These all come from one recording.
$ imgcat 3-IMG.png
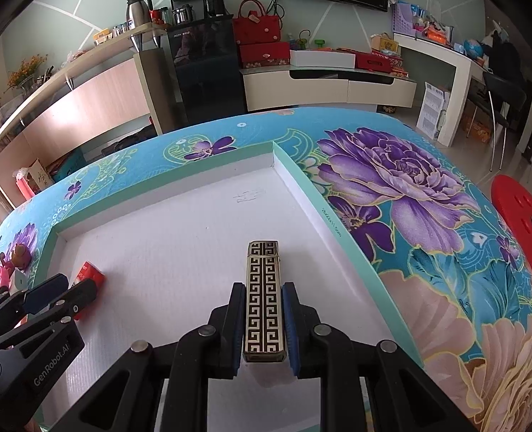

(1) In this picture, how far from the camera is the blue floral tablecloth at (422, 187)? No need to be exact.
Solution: 20 centimeters
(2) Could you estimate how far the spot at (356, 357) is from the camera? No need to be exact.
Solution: 6 centimeters
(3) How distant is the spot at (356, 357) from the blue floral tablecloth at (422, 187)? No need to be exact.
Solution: 22 centimeters
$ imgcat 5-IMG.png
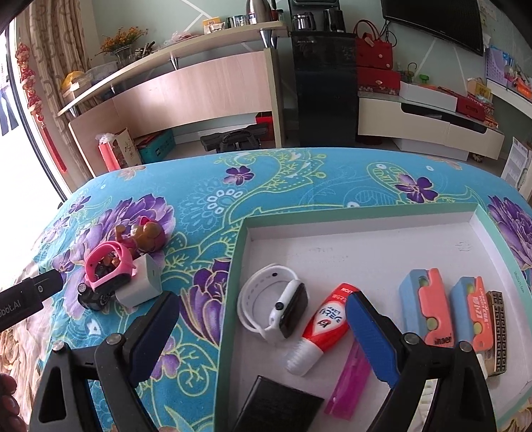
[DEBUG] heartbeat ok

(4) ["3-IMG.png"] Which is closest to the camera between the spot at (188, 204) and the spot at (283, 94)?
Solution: The spot at (188, 204)
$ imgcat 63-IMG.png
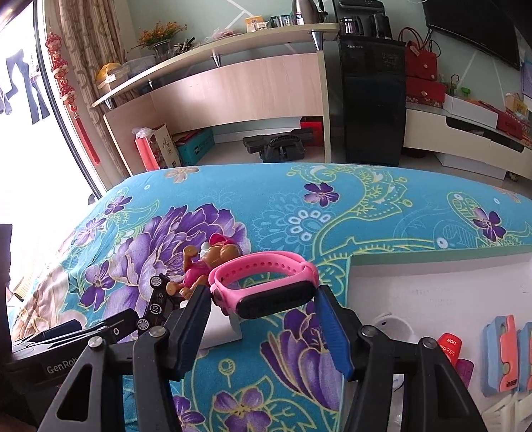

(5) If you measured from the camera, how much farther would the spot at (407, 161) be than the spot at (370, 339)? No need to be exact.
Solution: 102 centimeters
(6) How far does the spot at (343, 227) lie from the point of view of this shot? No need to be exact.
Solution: 22 centimeters
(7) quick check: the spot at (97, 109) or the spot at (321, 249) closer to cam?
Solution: The spot at (321, 249)
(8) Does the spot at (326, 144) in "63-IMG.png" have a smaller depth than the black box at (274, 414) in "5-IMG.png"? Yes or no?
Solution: No
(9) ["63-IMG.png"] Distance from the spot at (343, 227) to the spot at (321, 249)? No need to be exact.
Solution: 4 centimeters
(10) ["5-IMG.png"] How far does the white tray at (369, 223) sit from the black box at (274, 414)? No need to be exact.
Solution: 18 centimeters
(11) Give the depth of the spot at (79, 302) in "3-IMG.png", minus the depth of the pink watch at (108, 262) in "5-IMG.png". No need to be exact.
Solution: -8 centimeters
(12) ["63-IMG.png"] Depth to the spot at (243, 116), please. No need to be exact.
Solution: 132 centimeters
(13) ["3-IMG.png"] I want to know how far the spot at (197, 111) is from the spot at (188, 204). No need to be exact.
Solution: 107 centimeters
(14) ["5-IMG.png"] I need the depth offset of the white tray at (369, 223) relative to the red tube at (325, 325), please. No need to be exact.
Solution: 8 centimeters
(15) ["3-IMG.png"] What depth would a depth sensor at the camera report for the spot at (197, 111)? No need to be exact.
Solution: 106 centimeters
